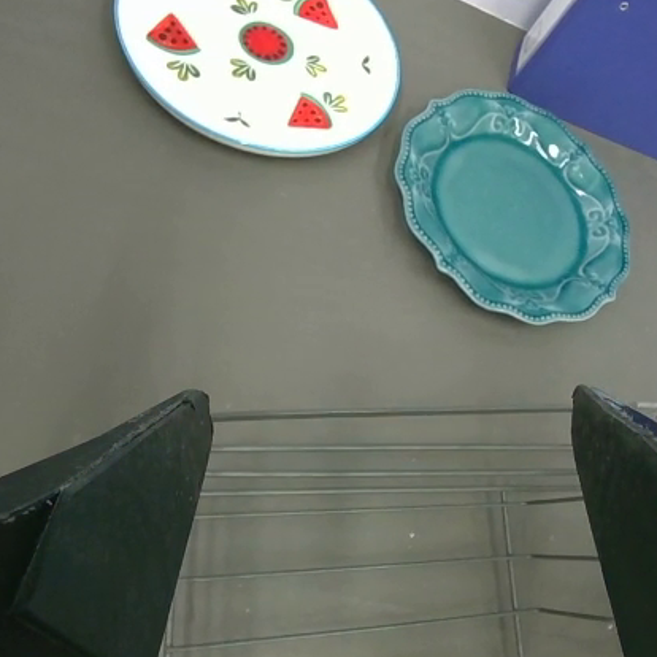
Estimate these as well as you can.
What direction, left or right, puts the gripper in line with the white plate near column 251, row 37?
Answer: left
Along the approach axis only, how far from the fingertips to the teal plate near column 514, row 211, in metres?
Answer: 0.302 m
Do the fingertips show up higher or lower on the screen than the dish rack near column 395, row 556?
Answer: higher
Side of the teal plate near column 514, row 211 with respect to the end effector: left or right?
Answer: right
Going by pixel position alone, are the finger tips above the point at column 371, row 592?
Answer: yes
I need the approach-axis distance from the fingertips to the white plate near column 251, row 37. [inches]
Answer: 14.8 in
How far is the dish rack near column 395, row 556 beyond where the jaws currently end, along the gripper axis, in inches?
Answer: 1.9 in
